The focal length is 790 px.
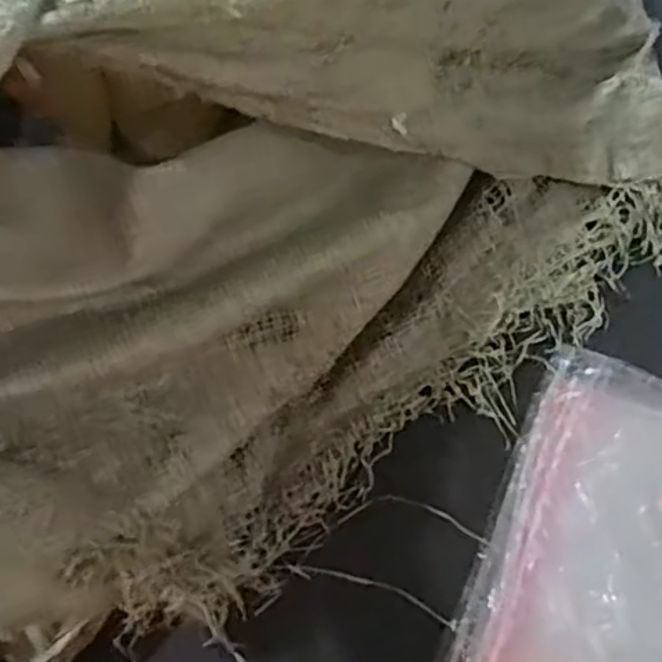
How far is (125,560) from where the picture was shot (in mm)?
477

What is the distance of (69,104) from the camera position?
2.276ft

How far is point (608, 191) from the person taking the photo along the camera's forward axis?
66.1cm

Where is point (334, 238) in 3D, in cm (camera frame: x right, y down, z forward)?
(0.6, -6.4, 55.6)

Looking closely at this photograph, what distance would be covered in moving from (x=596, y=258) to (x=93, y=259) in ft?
1.30

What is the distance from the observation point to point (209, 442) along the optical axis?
563mm

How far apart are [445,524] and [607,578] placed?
0.12 metres

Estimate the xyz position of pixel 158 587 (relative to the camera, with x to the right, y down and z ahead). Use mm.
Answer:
(-101, 157, 493)

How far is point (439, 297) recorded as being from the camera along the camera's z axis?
633mm

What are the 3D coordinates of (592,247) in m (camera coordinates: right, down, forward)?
(0.225, -0.071, 0.649)

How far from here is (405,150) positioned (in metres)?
0.58

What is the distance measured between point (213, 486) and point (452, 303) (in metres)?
0.23

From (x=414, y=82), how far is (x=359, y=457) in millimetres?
282

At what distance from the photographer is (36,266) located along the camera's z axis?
46.5 centimetres

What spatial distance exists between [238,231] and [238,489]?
0.622 ft

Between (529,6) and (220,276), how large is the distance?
320 mm

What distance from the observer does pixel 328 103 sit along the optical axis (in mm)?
527

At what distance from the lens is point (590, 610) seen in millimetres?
531
